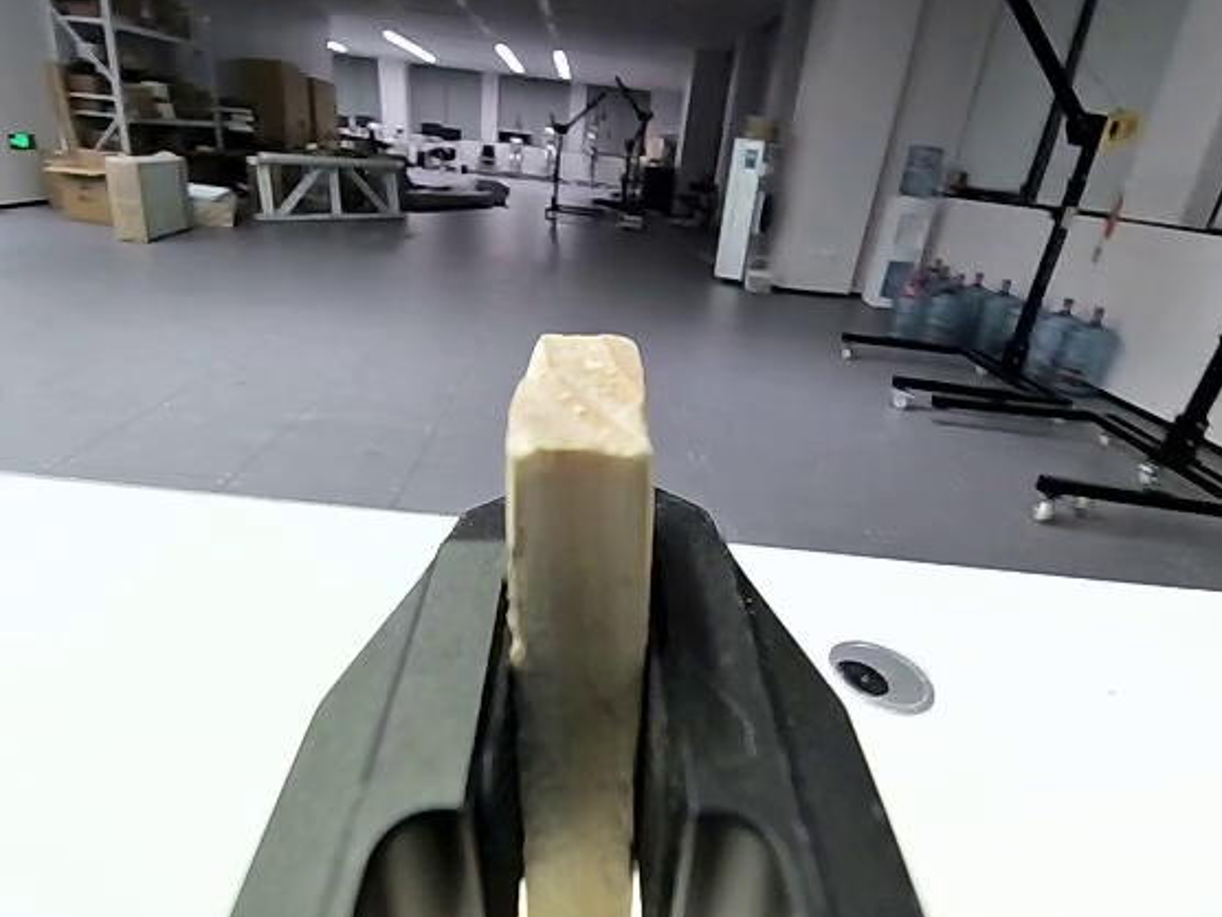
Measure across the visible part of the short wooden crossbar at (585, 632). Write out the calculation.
Physical size ~ 1.3 cm
Edges: (508, 632), (647, 632)
Apparent size = 647 - 508 = 139 px
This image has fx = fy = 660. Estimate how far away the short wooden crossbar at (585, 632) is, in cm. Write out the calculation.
Distance from the camera = focal length * physical size / apparent size = 660 * 1.3 / 139 = 6.2 cm
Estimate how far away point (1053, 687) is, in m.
0.402
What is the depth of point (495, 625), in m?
0.067
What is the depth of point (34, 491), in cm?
47.9
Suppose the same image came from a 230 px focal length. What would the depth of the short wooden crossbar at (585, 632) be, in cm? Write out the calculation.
Distance from the camera = focal length * physical size / apparent size = 230 * 1.3 / 139 = 2.2 cm
